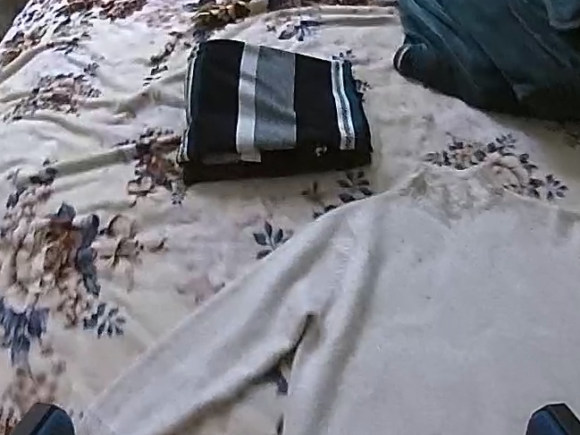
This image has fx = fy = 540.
Which way must the camera pan, right or left, for the white long-sleeved sweater at (435, 344) to arrive at the middle of the frame? Right
Suppose a camera move to centre the white long-sleeved sweater at (435, 344) is too large. Which side of centre will the white long-sleeved sweater at (435, 344) end up on, left or right? Left
